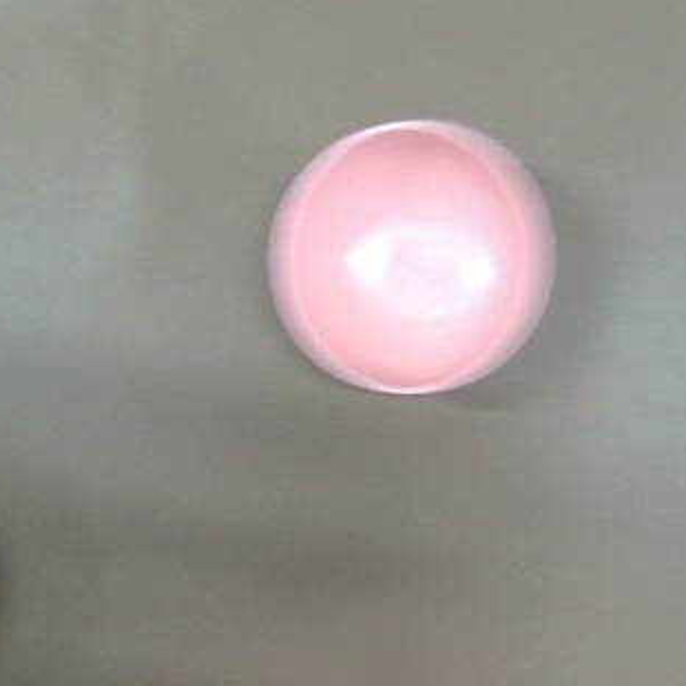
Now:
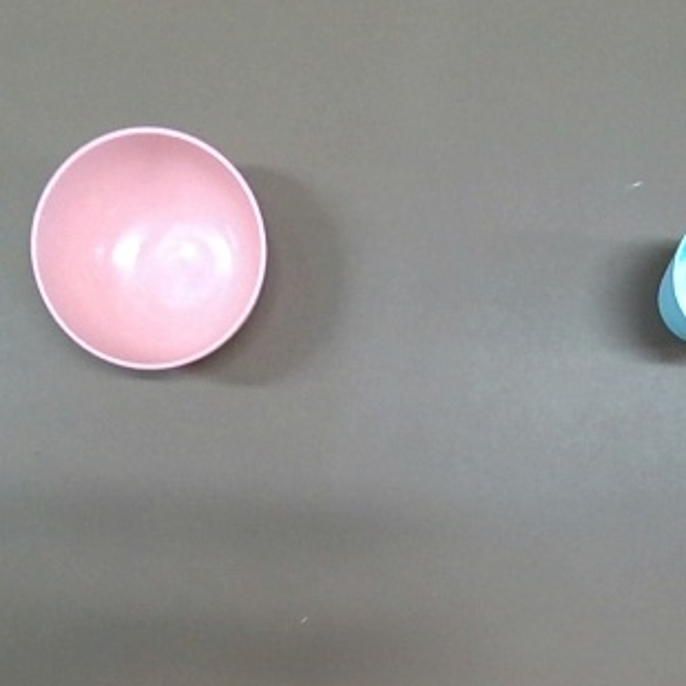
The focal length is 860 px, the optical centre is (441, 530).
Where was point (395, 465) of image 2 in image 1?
[639, 510]
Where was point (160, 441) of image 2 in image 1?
[384, 461]
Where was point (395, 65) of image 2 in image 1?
out of view
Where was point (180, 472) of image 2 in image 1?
[402, 496]
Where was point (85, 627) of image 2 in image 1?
[286, 649]
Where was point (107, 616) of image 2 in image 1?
[311, 639]
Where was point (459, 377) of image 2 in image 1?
out of view
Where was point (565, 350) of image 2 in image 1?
out of view
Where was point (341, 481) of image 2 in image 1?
[578, 521]
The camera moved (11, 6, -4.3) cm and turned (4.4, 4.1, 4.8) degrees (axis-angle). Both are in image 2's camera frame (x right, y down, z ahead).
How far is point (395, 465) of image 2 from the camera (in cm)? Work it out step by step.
Same point in image 1: (639, 510)
Lens distortion: small
Without the rotation = (639, 510) rotated by (-4.4, -4.1, -4.8) degrees = (576, 562)
Disparity in x = 576 - 395 = 181 px
Pixels from centre = 576 - 441 = 135 px
Depth = (focal length * move right - pixels from centre * move ahead) / disparity = (860 * 11 - 135 * (-4.3)) / 181 = (9460 - (-580.5)) / 181 = 10040.5 / 181 = 55.5 cm
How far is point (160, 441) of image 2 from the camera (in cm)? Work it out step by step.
Same point in image 1: (384, 461)
Lens distortion: small
Without the rotation = (384, 461) rotated by (-4.4, -4.1, -4.8) degrees = (319, 534)
Disparity in x = 319 - 160 = 159 px
Pixels from centre = 319 - 441 = -122 px
Depth = (focal length * move right - pixels from centre * move ahead) / disparity = (860 * 11 - (-122) * (-4.3)) / 159 = (9460 - 524.6) / 159 = 8935.4 / 159 = 56.2 cm
